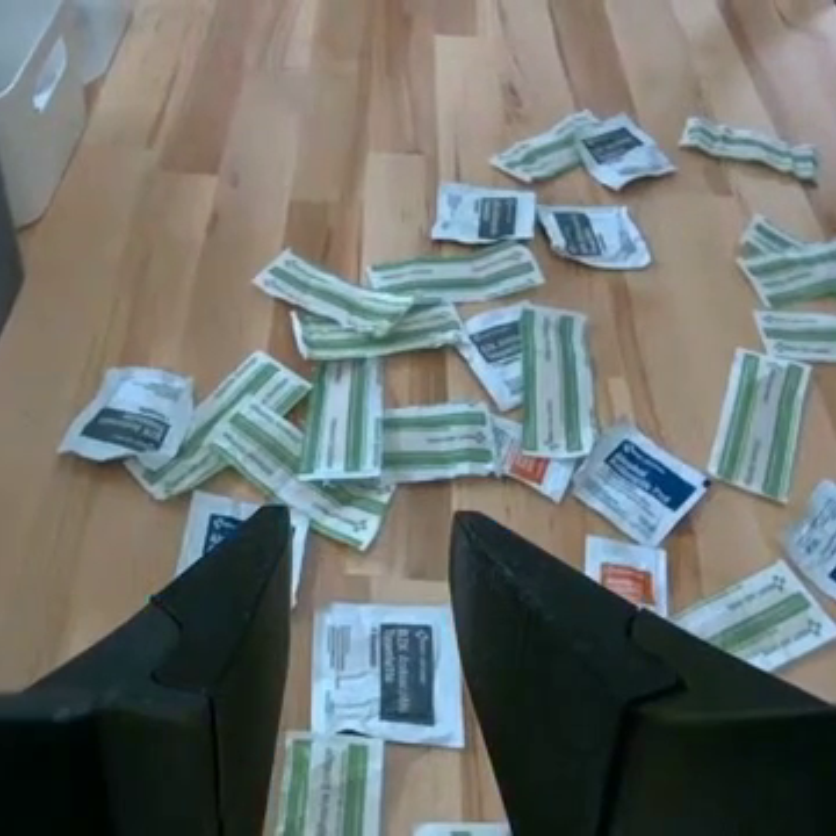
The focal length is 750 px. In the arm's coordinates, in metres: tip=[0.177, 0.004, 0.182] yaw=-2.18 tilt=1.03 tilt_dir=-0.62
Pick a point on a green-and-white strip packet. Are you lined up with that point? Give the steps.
Green-and-white strip packet: pixel (753, 460)
Going straight down, the gripper lands at: (341, 825)
Gap right in the image ≈ 0.189 m
Gap up in the image ≈ 0.145 m
Image right, in the arm's axes = (cos(yaw), sin(yaw)) = (cos(-2.18), sin(-2.18)) = (-0.572, -0.820)
Image up, in the arm's axes = (-sin(yaw), cos(yaw)) = (0.820, -0.572)
Move = gap right · image right + gap up · image up = 0.189 · (-0.572, -0.820) + 0.145 · (0.820, -0.572) = (0.011, -0.238) m
Target = tip + move = (0.177, 0.004) + (0.011, -0.238) = (0.188, -0.234) m
Length of the move = √(0.011² + (-0.238)²) = 0.238 m
Lined up (within 0.02 m)? 0.238 ≥ 0.02, so no
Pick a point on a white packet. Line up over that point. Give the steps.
White packet: pixel (386, 669)
Going straight down, the gripper lands at: (341, 825)
Gap right in the image ≈ 0.018 m
Gap up in the image ≈ 0.051 m
Image right, in the arm's axes = (cos(yaw), sin(yaw)) = (cos(-2.18), sin(-2.18)) = (-0.572, -0.820)
Image up, in the arm's axes = (-sin(yaw), cos(yaw)) = (0.820, -0.572)
Move = gap right · image right + gap up · image up = 0.018 · (-0.572, -0.820) + 0.051 · (0.820, -0.572) = (0.032, -0.044) m
Target = tip + move = (0.177, 0.004) + (0.032, -0.044) = (0.209, -0.040) m
Length of the move = √(0.032² + (-0.044)²) = 0.054 m
Already lined up (within 0.02 m)? 0.054 ≥ 0.02, so no
